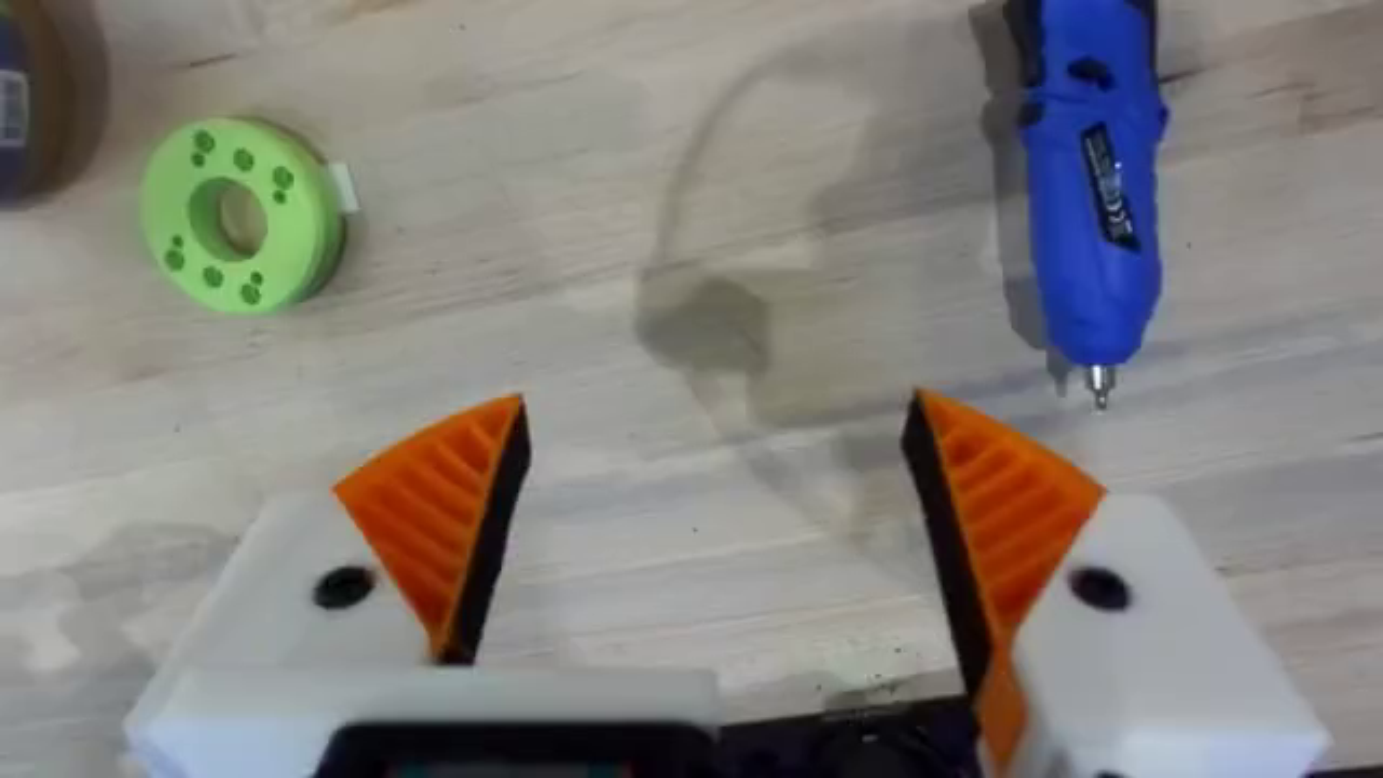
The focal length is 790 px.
### Which one's further back, the green disc located at (223,154) or the blue screwdriver located at (1092,117)?
green disc

